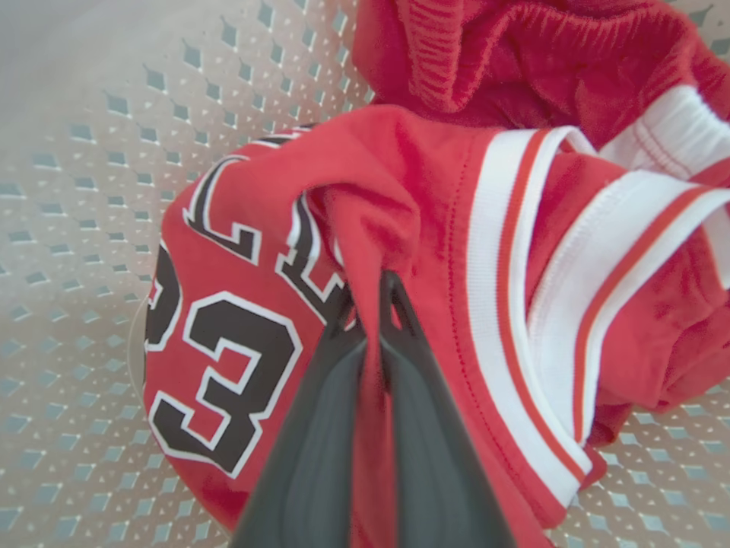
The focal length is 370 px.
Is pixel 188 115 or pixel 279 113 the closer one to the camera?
pixel 188 115

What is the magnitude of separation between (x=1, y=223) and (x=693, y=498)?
218 millimetres

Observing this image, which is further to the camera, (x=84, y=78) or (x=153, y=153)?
(x=153, y=153)

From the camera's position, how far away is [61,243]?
10.5cm

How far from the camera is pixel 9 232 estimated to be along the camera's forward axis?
8.9 cm

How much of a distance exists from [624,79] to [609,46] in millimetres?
11

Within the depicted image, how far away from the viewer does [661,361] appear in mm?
107

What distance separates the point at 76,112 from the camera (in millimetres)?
83

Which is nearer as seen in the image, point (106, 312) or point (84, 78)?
point (84, 78)

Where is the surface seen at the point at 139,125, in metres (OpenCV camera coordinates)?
(-0.062, -0.041, 0.098)

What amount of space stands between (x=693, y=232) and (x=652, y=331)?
30 mm

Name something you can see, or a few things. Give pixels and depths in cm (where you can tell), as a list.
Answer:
- shorts (520, 62): 12.2 cm
- jersey (405, 191)
- basket (26, 191): 8.7 cm

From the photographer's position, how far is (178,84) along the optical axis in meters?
0.096

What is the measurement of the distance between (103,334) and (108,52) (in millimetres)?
104

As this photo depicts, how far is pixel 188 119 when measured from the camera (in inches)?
4.27

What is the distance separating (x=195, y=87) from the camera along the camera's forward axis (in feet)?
0.330

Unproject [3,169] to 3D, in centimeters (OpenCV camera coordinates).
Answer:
(-8.3, -2.4, 7.9)

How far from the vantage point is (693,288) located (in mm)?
99
